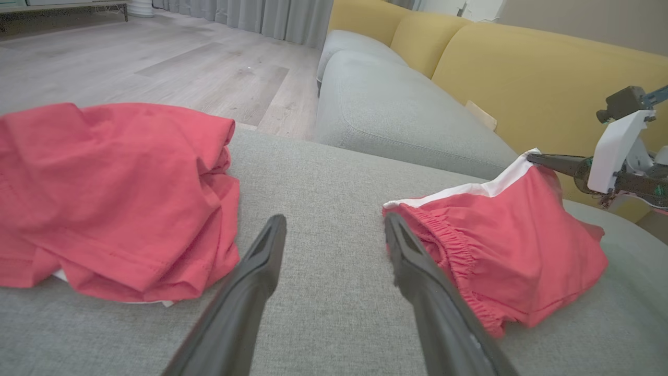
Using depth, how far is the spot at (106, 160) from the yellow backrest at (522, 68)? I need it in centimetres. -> 111.7
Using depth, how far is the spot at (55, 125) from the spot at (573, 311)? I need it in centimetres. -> 44.3
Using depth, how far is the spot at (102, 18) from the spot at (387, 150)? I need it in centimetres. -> 291.9
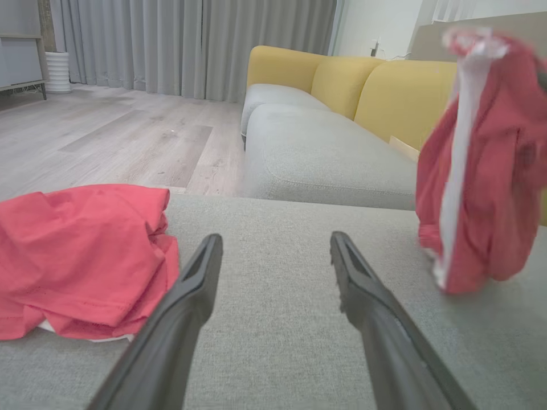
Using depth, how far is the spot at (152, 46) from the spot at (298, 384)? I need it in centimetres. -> 393.1
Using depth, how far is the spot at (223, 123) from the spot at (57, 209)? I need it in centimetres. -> 239.4
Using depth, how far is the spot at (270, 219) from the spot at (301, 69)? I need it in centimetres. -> 267.5
